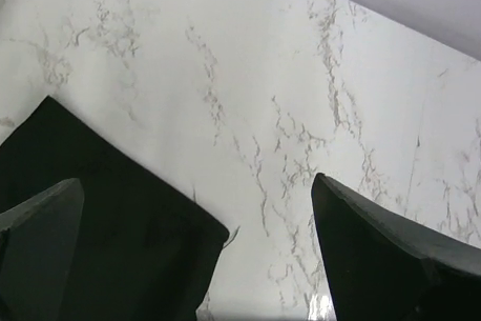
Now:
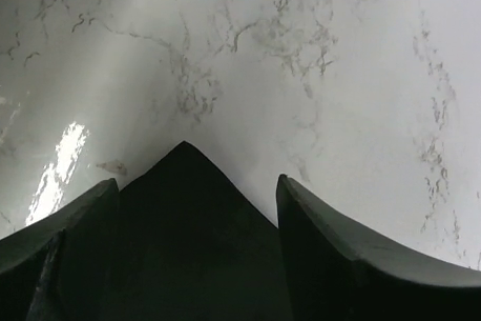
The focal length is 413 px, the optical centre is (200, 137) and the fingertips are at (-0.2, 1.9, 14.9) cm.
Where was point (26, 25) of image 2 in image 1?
out of view
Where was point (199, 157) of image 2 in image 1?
[58, 106]
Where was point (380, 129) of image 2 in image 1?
[175, 84]
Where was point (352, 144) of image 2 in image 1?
[159, 94]
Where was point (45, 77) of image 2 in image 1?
out of view
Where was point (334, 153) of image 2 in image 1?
[149, 100]
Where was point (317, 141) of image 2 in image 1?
[137, 94]
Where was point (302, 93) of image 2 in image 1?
[123, 66]
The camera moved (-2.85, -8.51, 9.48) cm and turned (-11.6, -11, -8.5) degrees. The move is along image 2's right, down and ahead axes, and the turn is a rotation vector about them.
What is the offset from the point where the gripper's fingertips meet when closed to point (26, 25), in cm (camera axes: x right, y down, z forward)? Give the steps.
Same point in image 1: out of view, so can't triangulate
Depth: about 15.1 cm
Right of the camera = (x - centre x) * depth / focal length = (26 - 200) * 15.1 / 413 = -6.4 cm
Down from the camera = (y - centre y) * depth / focal length = (25 - 137) * 15.1 / 413 = -4.1 cm
Offset = (right, down, depth) - fingertips = (-6.4, -4.1, 15.1) - (-0.2, 1.9, 14.9) = (-6.2, -6.0, 0.2) cm
Would closing now pinch that exact spot? no
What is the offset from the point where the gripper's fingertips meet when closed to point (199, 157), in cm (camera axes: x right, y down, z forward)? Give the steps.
Same point in image 1: (58, 106)
Lens distortion: small
Without the rotation = (58, 106) rotated by (11.6, 11, 8.5) degrees = (150, 8)
Parallax in y = 8 - 157 = -149 px
Pixels from centre = 8 - 137 = -129 px
Depth = (focal length * move down - pixels from centre * move ahead) / parallax = (413 * (-8.51) - (-129) * 9.48) / (-149) = (-3514.63 - (-1222.92)) / (-149) = -2291.71 / (-149) = 15.4 cm
Right of the camera = (x - centre x) * depth / focal length = (199 - 200) * 15.4 / 413 = 0.0 cm
Down from the camera = (y - centre y) * depth / focal length = (157 - 137) * 15.4 / 413 = 0.7 cm
Offset = (right, down, depth) - fingertips = (0.0, 0.7, 15.4) - (-0.2, 1.9, 14.9) = (0.2, -1.2, 0.5) cm
Would closing now pinch that exact spot? maybe
